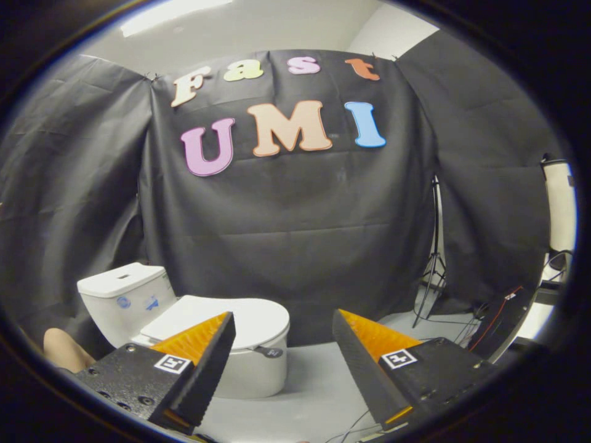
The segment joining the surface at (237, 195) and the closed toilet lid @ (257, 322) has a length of 563 mm.
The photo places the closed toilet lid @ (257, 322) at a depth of 490 mm.
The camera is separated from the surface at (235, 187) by 798 mm.
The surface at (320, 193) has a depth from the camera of 788 mm.
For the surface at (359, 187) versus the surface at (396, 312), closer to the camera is the surface at (359, 187).
